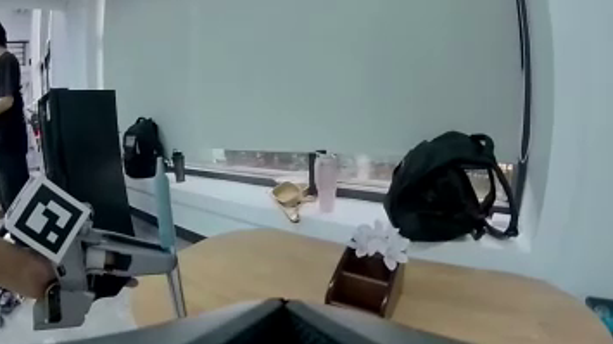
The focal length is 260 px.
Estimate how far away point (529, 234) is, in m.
0.682
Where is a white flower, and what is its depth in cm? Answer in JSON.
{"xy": [380, 241], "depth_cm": 45.9}
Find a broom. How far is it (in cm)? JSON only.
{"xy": [166, 208], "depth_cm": 31.7}
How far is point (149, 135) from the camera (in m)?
1.932
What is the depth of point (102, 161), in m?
1.377
